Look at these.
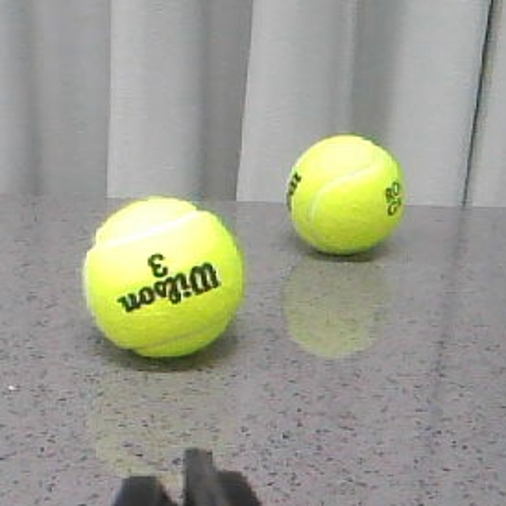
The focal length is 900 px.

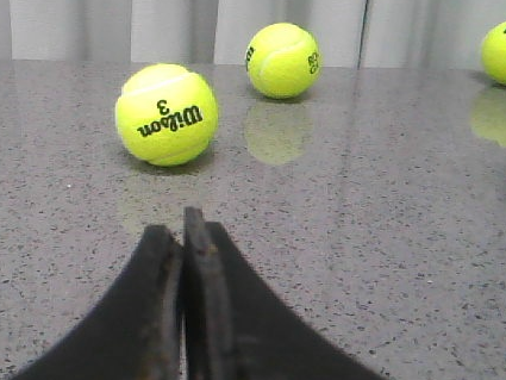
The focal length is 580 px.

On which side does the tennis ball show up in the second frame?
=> Left.
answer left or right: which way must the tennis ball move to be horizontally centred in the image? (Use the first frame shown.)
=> Right.
